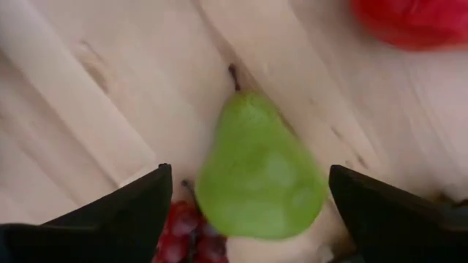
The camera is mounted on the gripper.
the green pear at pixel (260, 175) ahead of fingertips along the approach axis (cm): 0.6
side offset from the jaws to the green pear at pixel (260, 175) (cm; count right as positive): 0.4
